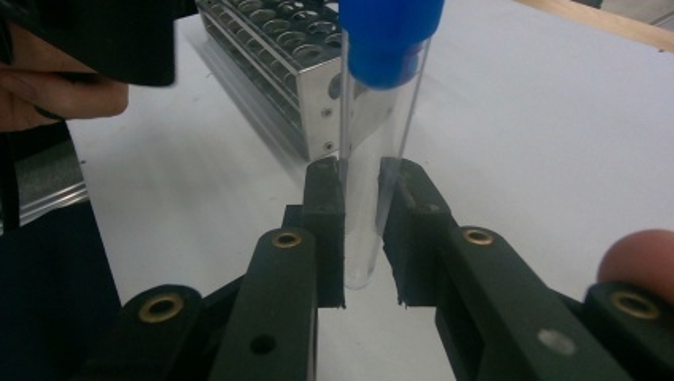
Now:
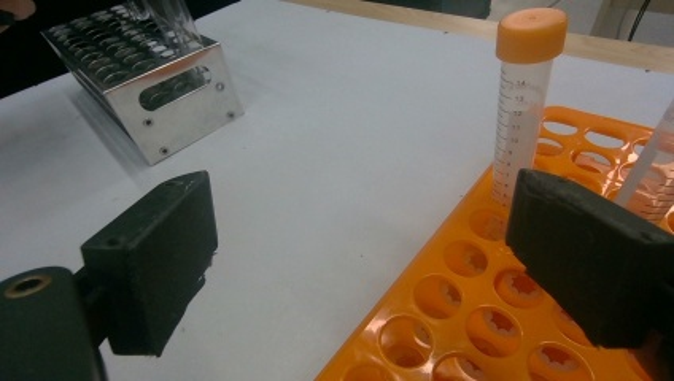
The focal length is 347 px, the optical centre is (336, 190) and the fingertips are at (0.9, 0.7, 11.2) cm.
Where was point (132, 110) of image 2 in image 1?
[318, 96]
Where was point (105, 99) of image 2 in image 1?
[286, 74]
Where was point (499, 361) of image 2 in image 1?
out of view
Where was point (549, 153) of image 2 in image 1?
out of view
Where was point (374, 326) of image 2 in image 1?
out of view
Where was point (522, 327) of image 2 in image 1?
out of view
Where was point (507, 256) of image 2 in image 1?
out of view
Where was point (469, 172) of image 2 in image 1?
out of view
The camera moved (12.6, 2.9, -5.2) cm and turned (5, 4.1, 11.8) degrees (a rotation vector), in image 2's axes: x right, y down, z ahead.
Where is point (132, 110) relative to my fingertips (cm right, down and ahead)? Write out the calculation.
Same point in image 1: (318, 96)
Lens distortion: small
With the camera's turn undone = (318, 96) rotated by (-5, -4.1, -11.8) degrees = (278, 135)
Disparity in x = 278 - 132 = 146 px
Pixels from centre = 278 - 336 = -58 px
Depth = (focal length * move right - pixels from centre * move ahead) / disparity = (347 * 12.6 - (-58) * (-5.2)) / 146 = (4372.2 - 301.6) / 146 = 4070.6 / 146 = 27.9 cm
Right of the camera: about -16.6 cm
Down from the camera: about -6.5 cm
Offset = (right, down, depth) - fingertips = (-16.6, -6.5, 27.9) - (0.9, 0.7, 11.2) = (-17.5, -7.2, 16.7) cm
Between the fingers? no
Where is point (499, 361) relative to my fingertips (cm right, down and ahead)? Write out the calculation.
Same point in image 1: out of view, so can't triangulate
Estimated depth: about 11.8 cm
Right of the camera = (x - centre x) * depth / focal length = (499 - 336) * 11.8 / 347 = 5.5 cm
Down from the camera = (y - centre y) * depth / focal length = (361 - 190) * 11.8 / 347 = 5.8 cm
Offset = (right, down, depth) - fingertips = (5.5, 5.8, 11.8) - (0.9, 0.7, 11.2) = (4.6, 5.1, 0.6) cm
Between the fingers? no
